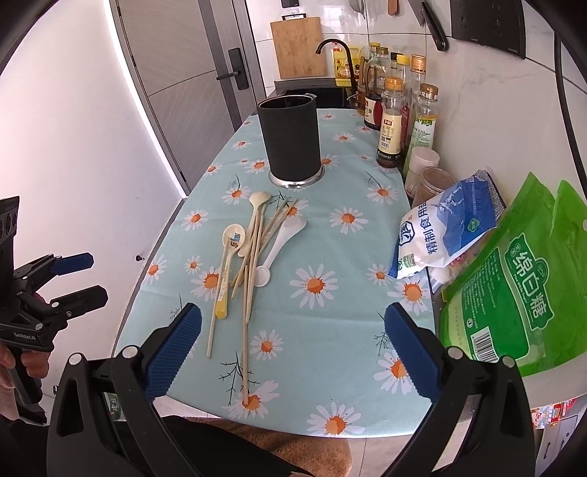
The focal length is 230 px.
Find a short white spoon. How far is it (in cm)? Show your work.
Pixel: (281, 240)
Opposite edges: (255, 282), (300, 214)
Apparent size = √((300 - 255)² + (282 - 214)²) = 82 px
Actual size ≈ 12.9 cm
Distance = focal length · actual size / apparent size = 230 · 12.9 / 82 = 36.2 cm
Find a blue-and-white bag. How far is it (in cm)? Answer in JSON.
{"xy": [446, 229], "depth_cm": 23.6}
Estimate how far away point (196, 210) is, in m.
0.44
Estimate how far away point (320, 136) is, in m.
0.57
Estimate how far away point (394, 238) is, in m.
0.33
